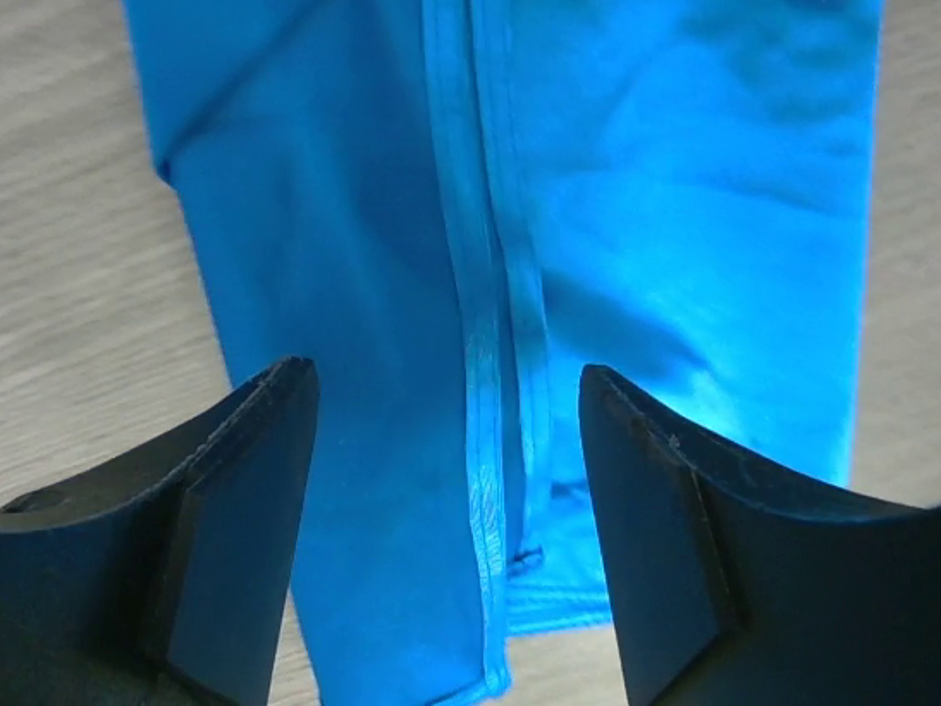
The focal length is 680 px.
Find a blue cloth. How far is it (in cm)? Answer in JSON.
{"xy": [472, 171], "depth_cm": 16.6}
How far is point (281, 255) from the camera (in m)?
0.169
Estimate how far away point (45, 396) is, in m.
0.184
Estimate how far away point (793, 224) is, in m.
0.178
